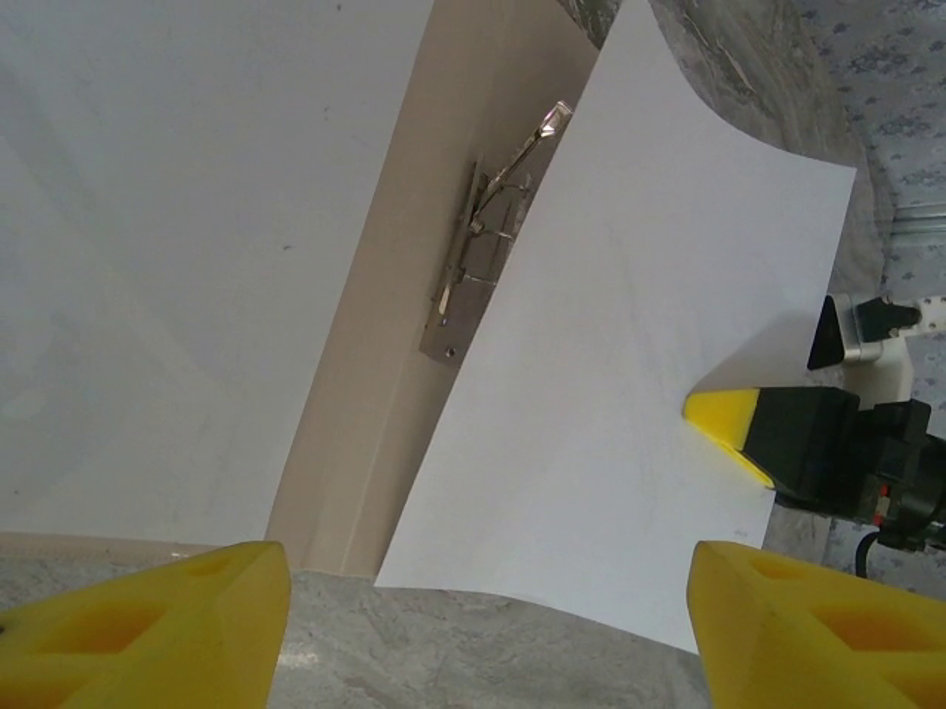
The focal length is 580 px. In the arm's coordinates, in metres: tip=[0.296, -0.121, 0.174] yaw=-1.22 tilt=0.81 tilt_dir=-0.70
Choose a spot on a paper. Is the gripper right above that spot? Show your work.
Paper: pixel (668, 269)
Spot straight below the gripper: (196, 428)
Error right in the image ≈ 0.229 m
Error up in the image ≈ 0.064 m
Image right, in the arm's axes = (cos(yaw), sin(yaw)) = (cos(-1.22), sin(-1.22)) = (0.344, -0.939)
Image up, in the arm's axes = (-sin(yaw), cos(yaw)) = (0.939, 0.344)
Move = error right × image right + error up × image up = 0.229 × (0.344, -0.939) + 0.064 × (0.939, 0.344) = (0.139, -0.193) m
Goal = tip + move = (0.296, -0.121) + (0.139, -0.193) = (0.435, -0.314) m
Length of the move = √(0.139² + (-0.193)²) = 0.238 m
Lined up (within 0.02 m)? 0.238 ≥ 0.02, so no
